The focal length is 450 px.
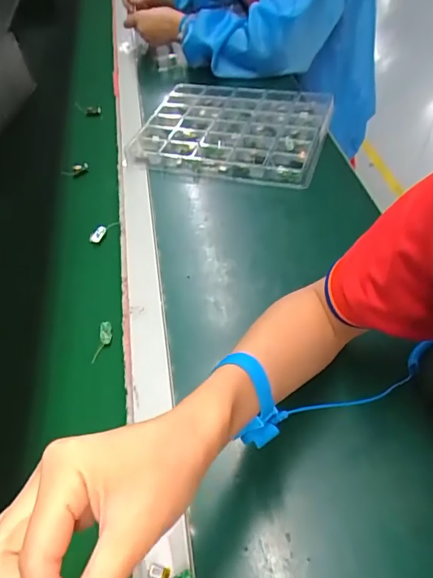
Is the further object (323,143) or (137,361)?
(323,143)

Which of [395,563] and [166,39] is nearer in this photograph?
[395,563]

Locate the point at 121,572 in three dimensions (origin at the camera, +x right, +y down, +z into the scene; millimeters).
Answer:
(-41, 120, 191)

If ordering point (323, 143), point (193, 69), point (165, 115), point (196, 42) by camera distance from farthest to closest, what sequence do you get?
point (193, 69), point (196, 42), point (165, 115), point (323, 143)

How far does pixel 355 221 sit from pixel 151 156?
1.109ft

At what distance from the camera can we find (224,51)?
842 mm

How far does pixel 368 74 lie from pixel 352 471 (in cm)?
87.9

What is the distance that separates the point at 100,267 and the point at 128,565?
0.489 metres

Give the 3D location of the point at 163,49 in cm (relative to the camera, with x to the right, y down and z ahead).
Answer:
(-11.8, -53.0, 99.7)

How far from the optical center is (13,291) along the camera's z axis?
1.079m

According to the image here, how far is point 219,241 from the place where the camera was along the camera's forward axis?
577mm

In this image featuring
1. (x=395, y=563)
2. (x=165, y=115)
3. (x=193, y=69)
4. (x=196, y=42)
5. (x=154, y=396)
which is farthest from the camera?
(x=193, y=69)

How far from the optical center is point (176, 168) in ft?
2.296

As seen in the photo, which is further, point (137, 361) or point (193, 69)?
point (193, 69)

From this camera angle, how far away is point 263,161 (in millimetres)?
658

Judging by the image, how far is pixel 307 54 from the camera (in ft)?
2.809

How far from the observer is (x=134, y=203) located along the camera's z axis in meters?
0.656

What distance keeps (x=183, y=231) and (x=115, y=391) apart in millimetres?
355

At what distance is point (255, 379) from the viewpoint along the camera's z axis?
0.301 m

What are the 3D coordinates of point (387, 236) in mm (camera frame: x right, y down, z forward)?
(121, -37, 319)

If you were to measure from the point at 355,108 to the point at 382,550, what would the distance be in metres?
0.911

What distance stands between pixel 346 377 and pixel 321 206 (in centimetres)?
27.1

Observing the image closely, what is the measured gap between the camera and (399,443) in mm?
410
